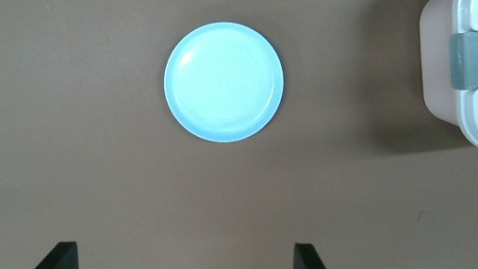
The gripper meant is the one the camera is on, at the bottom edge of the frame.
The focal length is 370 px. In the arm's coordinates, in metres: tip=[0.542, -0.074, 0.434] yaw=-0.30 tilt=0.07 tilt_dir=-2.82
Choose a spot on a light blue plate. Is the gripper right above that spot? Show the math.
Light blue plate: pixel (222, 78)
Spot straight below the gripper: (218, 129)
Error right in the picture ≈ 0.008 m
Error up in the picture ≈ 0.081 m
Picture right, in the arm's axes = (cos(yaw), sin(yaw)) = (cos(-0.30), sin(-0.30)) = (0.955, -0.296)
Picture up, in the arm's axes = (-sin(yaw), cos(yaw)) = (0.296, 0.955)
Move = error right · picture right + error up · picture up = 0.008 · (0.955, -0.296) + 0.081 · (0.296, 0.955) = (0.032, 0.075) m
Goal = tip + move = (0.542, -0.074) + (0.032, 0.075) = (0.574, 0.001) m
Distance to move = √(0.032² + 0.075²) = 0.082 m
Lined up (within 0.02 m)? 0.082 ≥ 0.02, so no
